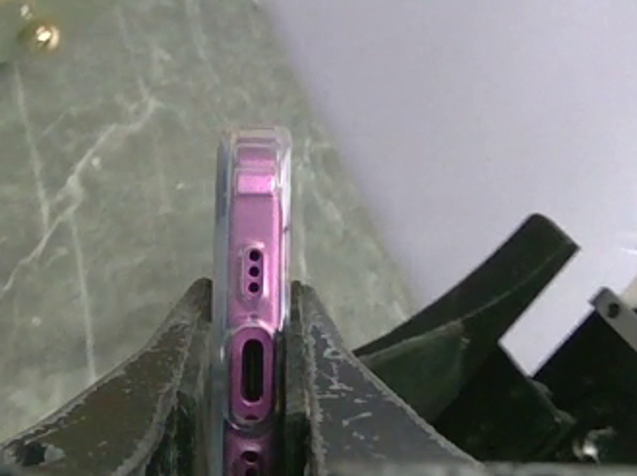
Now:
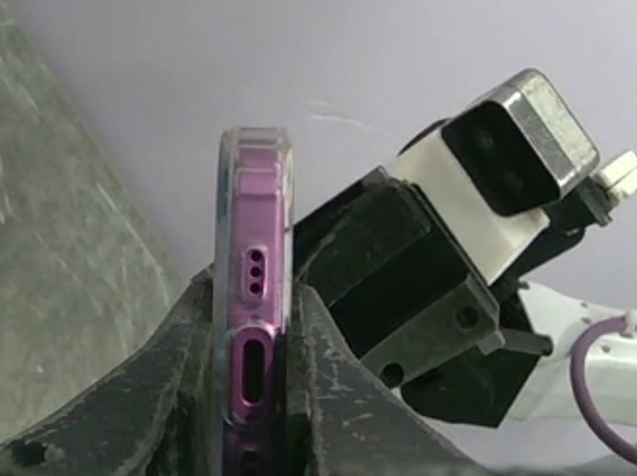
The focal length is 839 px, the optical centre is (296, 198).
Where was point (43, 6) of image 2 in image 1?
[356, 135]
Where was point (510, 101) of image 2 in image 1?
moved
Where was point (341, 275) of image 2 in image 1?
moved
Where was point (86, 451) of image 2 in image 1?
on the gripper
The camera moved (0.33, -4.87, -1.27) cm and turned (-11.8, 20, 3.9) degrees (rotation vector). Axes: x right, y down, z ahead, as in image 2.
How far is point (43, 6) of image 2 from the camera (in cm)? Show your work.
Same point in image 1: (356, 135)
Lens distortion: small
Without the rotation = (356, 135) rotated by (11.8, -20, -3.9) degrees = (41, -46)
Disparity in y = -46 - 6 = -52 px
Pixels from centre = -46 - 198 = -244 px
Depth = (focal length * move down - pixels from centre * move ahead) / disparity = (839 * (-4.87) - (-244) * (-1.27)) / (-52) = (-4085.93 - 309.88) / (-52) = -4395.81 / (-52) = 84.5 cm
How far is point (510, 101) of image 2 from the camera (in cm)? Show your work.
Same point in image 1: it moved, so can't triangulate
Estimated depth: about 27.4 cm
